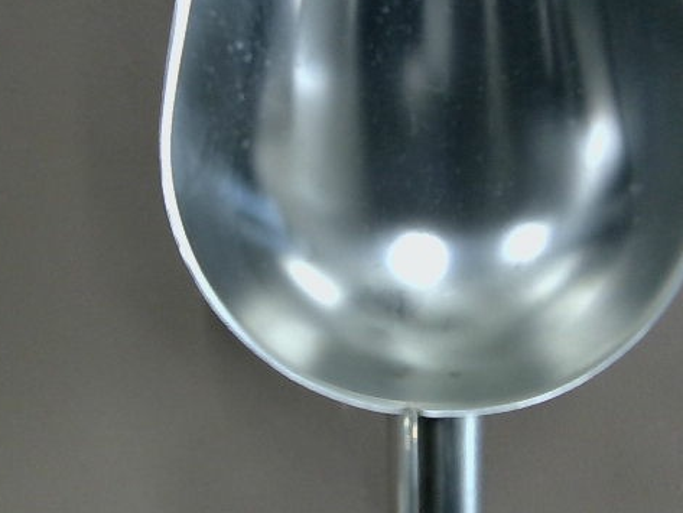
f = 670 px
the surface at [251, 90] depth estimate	14 cm
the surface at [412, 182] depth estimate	14 cm
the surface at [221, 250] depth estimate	13 cm
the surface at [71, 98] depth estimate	16 cm
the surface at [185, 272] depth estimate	17 cm
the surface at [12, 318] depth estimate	17 cm
